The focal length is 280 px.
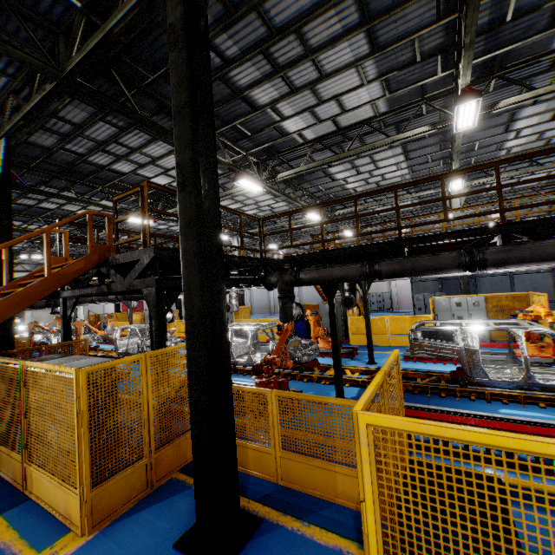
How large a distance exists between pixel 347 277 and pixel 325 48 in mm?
5759

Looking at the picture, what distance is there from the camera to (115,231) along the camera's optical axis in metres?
6.16

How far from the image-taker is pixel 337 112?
964 cm

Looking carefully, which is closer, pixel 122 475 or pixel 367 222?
pixel 122 475

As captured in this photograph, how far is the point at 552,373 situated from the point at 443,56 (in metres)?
9.08

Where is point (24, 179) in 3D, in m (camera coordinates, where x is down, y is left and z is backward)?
(-4.52, 11.61, -12.75)

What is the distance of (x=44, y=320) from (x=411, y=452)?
119 feet

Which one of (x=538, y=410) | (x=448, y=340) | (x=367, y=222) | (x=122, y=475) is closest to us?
(x=122, y=475)

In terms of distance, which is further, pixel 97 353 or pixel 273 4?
pixel 97 353

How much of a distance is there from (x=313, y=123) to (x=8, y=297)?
32.9 feet

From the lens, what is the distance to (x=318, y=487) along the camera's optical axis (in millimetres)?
4188

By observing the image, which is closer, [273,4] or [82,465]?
[82,465]

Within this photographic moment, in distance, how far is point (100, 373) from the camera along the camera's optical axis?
13.6 feet

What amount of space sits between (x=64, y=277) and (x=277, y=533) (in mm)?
5682

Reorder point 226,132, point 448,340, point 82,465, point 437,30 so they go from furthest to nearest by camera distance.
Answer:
point 226,132
point 448,340
point 437,30
point 82,465

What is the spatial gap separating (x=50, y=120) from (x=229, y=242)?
22723mm

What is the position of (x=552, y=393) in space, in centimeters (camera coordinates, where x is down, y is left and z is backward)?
(272, -646, -652)

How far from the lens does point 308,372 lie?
31.6ft

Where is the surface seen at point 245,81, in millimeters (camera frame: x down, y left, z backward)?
(-5604, 903, -7918)

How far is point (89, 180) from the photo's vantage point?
1343 cm

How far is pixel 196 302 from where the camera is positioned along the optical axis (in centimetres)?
361

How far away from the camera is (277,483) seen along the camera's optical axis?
14.9 ft

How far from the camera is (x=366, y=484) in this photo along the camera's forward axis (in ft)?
6.10
